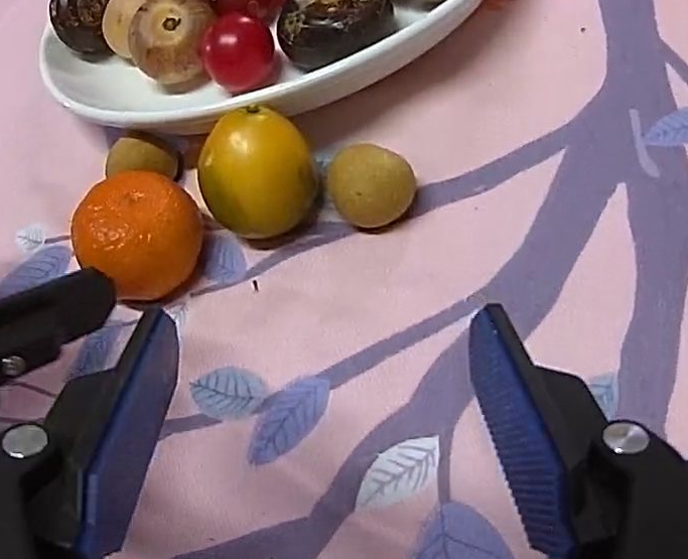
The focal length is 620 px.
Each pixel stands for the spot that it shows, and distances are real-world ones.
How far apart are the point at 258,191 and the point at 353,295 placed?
0.04m

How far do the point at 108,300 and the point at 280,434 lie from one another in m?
0.06

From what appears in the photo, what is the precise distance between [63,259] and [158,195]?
67 mm

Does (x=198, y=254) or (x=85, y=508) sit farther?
(x=198, y=254)

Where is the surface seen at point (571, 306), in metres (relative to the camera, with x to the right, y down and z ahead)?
(0.062, 0.009, 0.163)

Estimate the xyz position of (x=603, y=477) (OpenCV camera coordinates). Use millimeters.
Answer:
(35, 29, 78)

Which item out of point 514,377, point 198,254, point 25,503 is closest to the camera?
point 25,503

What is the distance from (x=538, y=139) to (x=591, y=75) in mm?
36

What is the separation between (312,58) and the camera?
8.92 inches

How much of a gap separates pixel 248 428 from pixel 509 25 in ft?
0.59

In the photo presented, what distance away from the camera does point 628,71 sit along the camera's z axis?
19.8cm

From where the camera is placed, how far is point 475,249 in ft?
0.60

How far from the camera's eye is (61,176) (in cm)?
26.4

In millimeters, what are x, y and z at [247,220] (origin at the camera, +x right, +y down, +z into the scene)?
(-30, -18, 189)

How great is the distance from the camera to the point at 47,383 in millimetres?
199

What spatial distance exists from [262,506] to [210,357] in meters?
0.05

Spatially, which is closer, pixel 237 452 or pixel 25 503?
pixel 25 503

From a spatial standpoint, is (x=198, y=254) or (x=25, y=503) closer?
(x=25, y=503)

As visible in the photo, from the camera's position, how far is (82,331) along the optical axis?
15.4 centimetres

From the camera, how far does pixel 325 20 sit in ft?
0.71

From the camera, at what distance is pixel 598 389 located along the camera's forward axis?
148 mm

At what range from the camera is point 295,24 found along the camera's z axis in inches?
8.74

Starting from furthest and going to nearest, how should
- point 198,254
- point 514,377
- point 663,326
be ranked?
point 198,254 → point 663,326 → point 514,377
